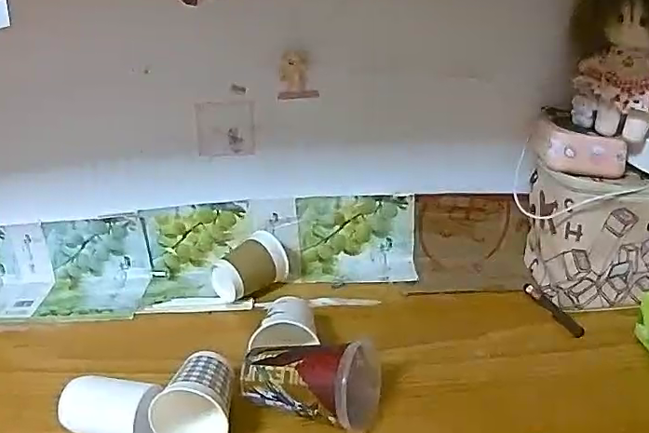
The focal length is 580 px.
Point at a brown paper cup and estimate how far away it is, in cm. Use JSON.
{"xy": [250, 265], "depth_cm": 69.6}
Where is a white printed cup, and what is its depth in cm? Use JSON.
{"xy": [285, 324], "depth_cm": 54.5}
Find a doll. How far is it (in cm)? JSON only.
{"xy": [627, 62], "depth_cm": 53.3}
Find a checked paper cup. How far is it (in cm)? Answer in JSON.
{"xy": [196, 403], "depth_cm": 47.9}
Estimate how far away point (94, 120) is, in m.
0.695
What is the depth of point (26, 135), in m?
0.705
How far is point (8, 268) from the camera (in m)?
0.803
